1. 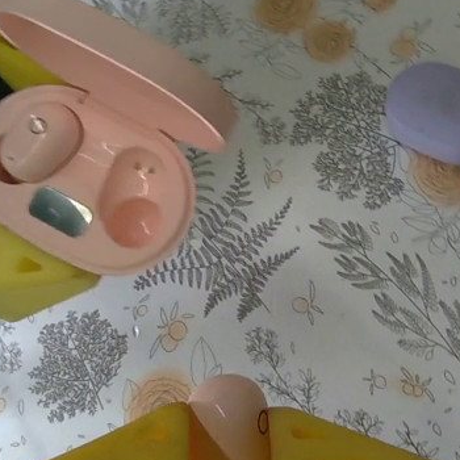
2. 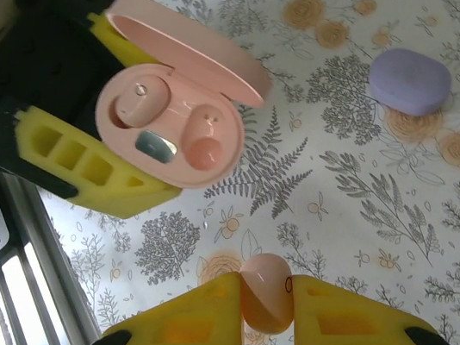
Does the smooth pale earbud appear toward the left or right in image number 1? left
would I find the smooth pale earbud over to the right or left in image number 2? left
